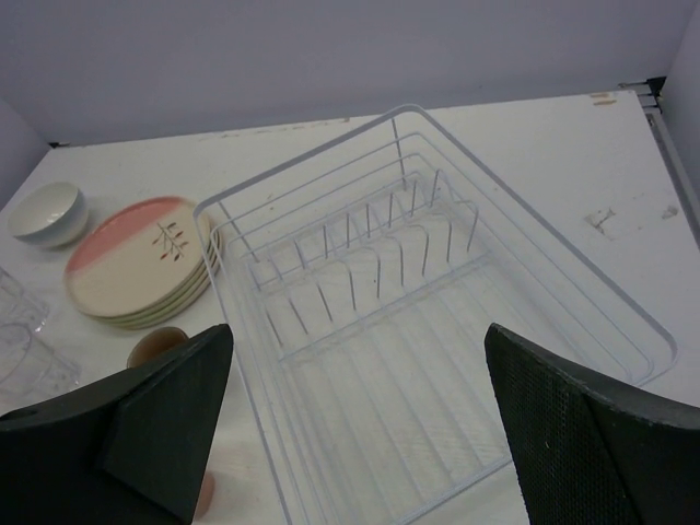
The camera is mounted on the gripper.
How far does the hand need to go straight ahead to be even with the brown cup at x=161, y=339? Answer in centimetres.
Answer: 15.5 cm
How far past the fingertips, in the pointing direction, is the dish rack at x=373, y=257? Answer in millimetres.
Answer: 281 mm
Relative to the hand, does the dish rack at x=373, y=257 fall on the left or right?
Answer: right
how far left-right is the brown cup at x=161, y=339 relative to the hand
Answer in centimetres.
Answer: left 21.2 cm
